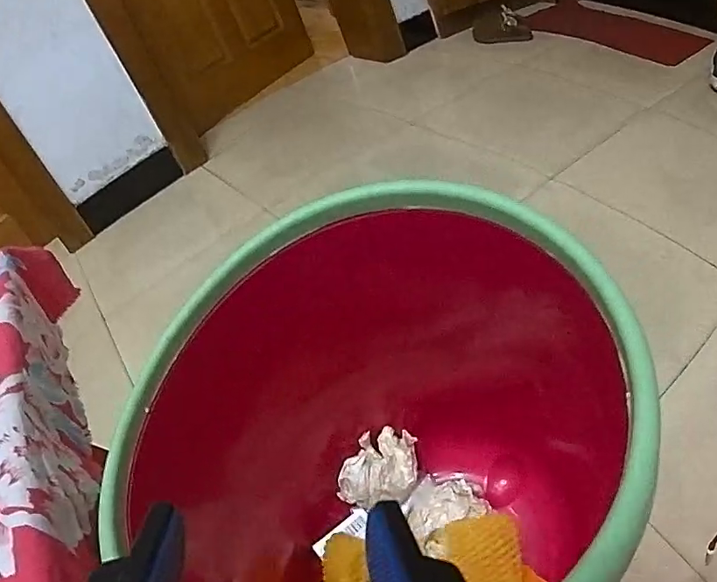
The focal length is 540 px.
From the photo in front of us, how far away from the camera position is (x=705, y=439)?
64.3cm

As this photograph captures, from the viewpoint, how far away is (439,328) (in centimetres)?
32.4

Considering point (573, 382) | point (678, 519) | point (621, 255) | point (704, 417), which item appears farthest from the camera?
point (621, 255)

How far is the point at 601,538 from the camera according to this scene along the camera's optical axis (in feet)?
0.439

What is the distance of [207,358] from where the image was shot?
0.948ft

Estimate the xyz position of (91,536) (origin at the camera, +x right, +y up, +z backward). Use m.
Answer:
(-0.115, -0.105, -0.194)

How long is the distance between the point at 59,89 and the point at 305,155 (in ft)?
2.469

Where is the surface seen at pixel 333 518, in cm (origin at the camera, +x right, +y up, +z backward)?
(-1.7, -17.5, -39.0)

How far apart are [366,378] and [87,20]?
1.458 m

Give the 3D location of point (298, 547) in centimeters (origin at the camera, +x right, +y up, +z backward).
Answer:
(-3.9, -18.4, -35.5)

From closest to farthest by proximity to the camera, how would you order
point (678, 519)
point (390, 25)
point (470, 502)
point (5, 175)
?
point (470, 502) → point (678, 519) → point (5, 175) → point (390, 25)

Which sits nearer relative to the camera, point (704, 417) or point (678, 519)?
point (678, 519)

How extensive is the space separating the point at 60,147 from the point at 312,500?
144.6 centimetres

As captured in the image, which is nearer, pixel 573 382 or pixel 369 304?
pixel 573 382

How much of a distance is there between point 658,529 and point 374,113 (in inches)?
54.48

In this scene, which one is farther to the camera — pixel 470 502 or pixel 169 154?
pixel 169 154

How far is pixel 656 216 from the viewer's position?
3.281 ft

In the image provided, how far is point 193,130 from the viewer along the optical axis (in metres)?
1.636

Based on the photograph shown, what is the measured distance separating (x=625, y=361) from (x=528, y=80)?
160.7 centimetres

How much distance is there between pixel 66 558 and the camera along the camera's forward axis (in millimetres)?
167

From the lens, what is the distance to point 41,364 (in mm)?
284

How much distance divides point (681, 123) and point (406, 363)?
133.4 cm

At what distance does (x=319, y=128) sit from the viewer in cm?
163.5
